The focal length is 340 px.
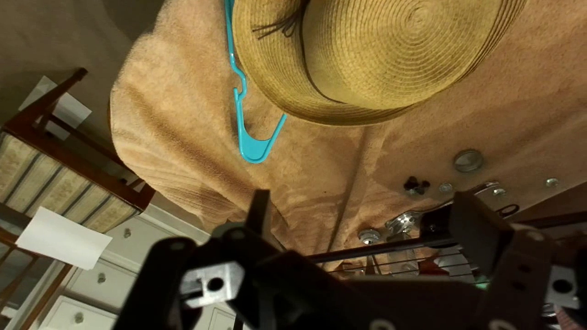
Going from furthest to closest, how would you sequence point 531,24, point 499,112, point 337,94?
1. point 499,112
2. point 531,24
3. point 337,94

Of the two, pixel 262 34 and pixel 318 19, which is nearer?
pixel 318 19

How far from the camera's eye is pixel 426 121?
0.503 meters

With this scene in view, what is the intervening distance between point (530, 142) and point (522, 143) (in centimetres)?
1.0

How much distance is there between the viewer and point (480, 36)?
0.307m

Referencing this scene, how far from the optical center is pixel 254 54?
1.278 ft

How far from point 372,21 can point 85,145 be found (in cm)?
164.6

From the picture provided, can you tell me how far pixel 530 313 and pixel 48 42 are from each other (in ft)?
5.329

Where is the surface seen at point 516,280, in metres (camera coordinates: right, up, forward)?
(0.056, -0.029, 0.086)

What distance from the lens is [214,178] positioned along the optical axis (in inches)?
21.99

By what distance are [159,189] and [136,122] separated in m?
0.162

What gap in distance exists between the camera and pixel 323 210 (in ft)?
2.108

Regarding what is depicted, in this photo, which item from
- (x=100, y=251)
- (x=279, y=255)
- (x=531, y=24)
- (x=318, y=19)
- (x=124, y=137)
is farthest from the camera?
(x=100, y=251)

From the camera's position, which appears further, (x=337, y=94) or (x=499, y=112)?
(x=499, y=112)

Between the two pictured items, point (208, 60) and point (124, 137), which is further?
point (124, 137)

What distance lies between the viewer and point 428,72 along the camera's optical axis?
12.57 inches

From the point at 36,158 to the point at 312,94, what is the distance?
107.4cm

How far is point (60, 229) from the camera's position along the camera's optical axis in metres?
1.280

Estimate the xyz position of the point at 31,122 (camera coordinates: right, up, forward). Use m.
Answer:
(-0.850, 0.142, 1.084)

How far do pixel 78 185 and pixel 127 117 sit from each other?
31.56 inches

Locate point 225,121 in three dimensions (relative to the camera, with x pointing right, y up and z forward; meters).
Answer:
(-0.107, 0.069, 0.511)

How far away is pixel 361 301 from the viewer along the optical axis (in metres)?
0.076

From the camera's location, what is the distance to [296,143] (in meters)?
0.547
